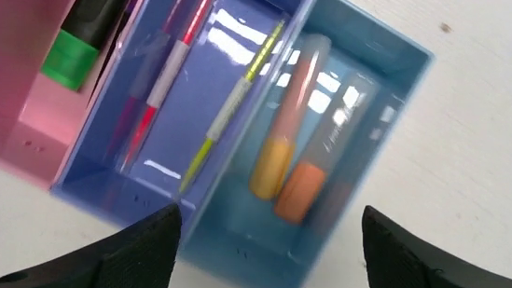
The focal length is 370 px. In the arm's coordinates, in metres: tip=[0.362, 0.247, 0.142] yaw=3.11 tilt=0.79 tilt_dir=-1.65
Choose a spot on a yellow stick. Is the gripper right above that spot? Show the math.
Yellow stick: pixel (232, 102)
Where the gripper would land: (268, 181)
Gap right in the image ≈ -0.026 m
Gap up in the image ≈ 0.055 m
Image right, in the arm's axes = (cos(yaw), sin(yaw)) = (cos(3.11), sin(3.11)) = (-1.000, 0.032)
Image up, in the arm's axes = (-sin(yaw), cos(yaw)) = (-0.032, -1.000)
Move = gap right × image right + gap up × image up = -0.026 × (-1.000, 0.032) + 0.055 × (-0.032, -1.000) = (0.024, -0.056) m
Goal = tip + move = (0.362, 0.247) + (0.024, -0.056) = (0.386, 0.191) m
Length of the move = √(0.024² + (-0.056)²) = 0.061 m
Lined up (within 0.02 m)? 0.061 ≥ 0.02, so no
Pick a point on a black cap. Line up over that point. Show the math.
Black cap: pixel (95, 19)
Where the gripper would land: (268, 181)
Gap right in the image ≈ -0.113 m
Gap up in the image ≈ 0.106 m
Image right, in the arm's axes = (cos(yaw), sin(yaw)) = (cos(3.11), sin(3.11)) = (-1.000, 0.032)
Image up, in the arm's axes = (-sin(yaw), cos(yaw)) = (-0.032, -1.000)
Move = gap right × image right + gap up × image up = -0.113 × (-1.000, 0.032) + 0.106 × (-0.032, -1.000) = (0.110, -0.110) m
Goal = tip + move = (0.362, 0.247) + (0.110, -0.110) = (0.472, 0.137) m
Length of the move = √(0.110² + (-0.110)²) = 0.156 m
Lined up to begin with (within 0.02 m)? 0.156 ≥ 0.02, so no
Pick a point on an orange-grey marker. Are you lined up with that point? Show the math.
Orange-grey marker: pixel (318, 163)
Where the gripper would land: (268, 181)
Gap right in the image ≈ 0.037 m
Gap up in the image ≈ 0.013 m
Image right, in the arm's axes = (cos(yaw), sin(yaw)) = (cos(3.11), sin(3.11)) = (-1.000, 0.032)
Image up, in the arm's axes = (-sin(yaw), cos(yaw)) = (-0.032, -1.000)
Move = gap right × image right + gap up × image up = 0.037 × (-1.000, 0.032) + 0.013 × (-0.032, -1.000) = (-0.037, -0.012) m
Goal = tip + move = (0.362, 0.247) + (-0.037, -0.012) = (0.325, 0.235) m
Length of the move = √((-0.037)² + (-0.012)²) = 0.039 m
Lined up (within 0.02 m)? 0.039 ≥ 0.02, so no
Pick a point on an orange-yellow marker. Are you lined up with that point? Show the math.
Orange-yellow marker: pixel (280, 140)
Where the gripper would land: (268, 181)
Gap right in the image ≈ 0.008 m
Gap up in the image ≈ 0.029 m
Image right, in the arm's axes = (cos(yaw), sin(yaw)) = (cos(3.11), sin(3.11)) = (-1.000, 0.032)
Image up, in the arm's axes = (-sin(yaw), cos(yaw)) = (-0.032, -1.000)
Move = gap right × image right + gap up × image up = 0.008 × (-1.000, 0.032) + 0.029 × (-0.032, -1.000) = (-0.009, -0.029) m
Goal = tip + move = (0.362, 0.247) + (-0.009, -0.029) = (0.353, 0.218) m
Length of the move = √((-0.009)² + (-0.029)²) = 0.030 m
Lined up (within 0.02 m)? 0.030 ≥ 0.02, so no
